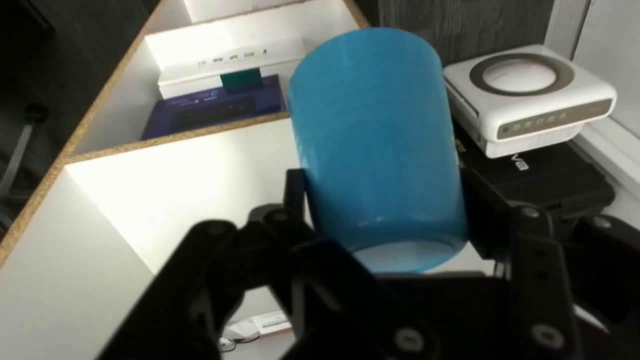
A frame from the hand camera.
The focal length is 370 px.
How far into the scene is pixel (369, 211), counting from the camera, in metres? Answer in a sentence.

Pixel (369, 211) has a depth from the camera of 0.127 metres.

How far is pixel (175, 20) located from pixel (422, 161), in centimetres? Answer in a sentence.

Between pixel (175, 20) and pixel (422, 161), the distance is 70.9 centimetres.

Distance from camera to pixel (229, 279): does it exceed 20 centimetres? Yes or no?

no

